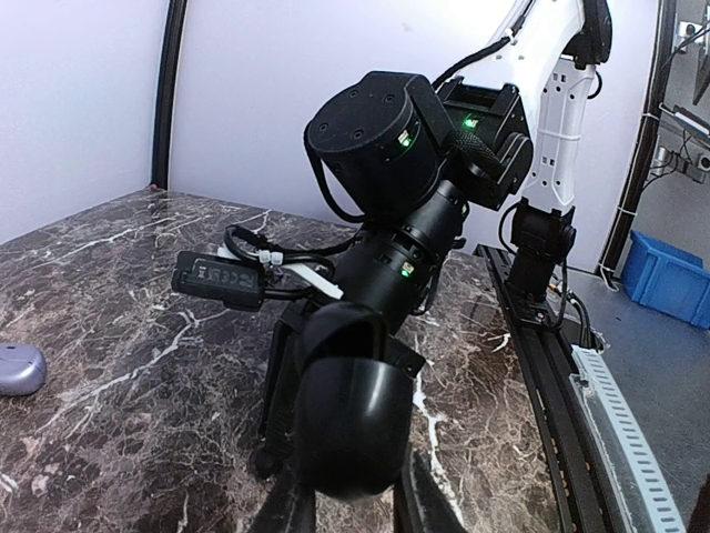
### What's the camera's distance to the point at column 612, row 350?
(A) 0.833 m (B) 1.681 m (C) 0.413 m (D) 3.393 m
(C)

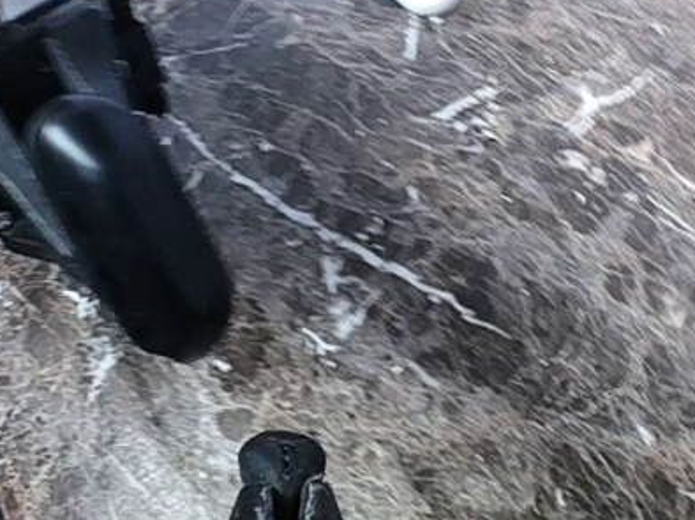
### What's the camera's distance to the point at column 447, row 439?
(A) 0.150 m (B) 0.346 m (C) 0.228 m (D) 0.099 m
(C)

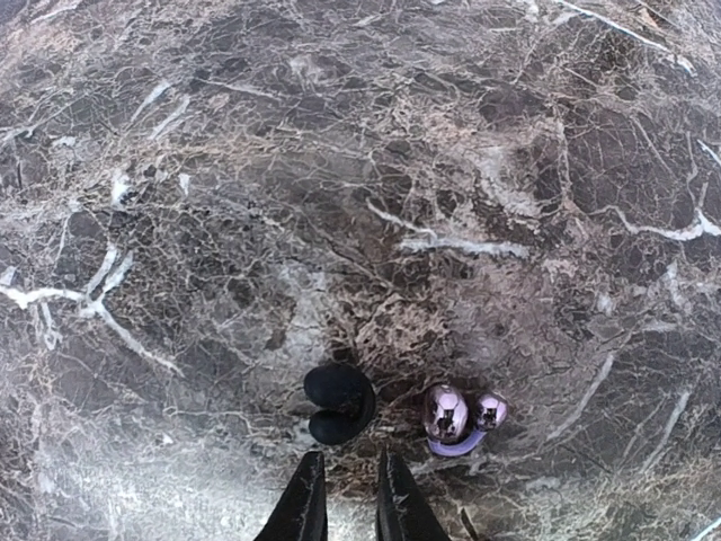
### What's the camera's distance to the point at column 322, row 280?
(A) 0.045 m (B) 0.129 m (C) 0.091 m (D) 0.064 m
(B)

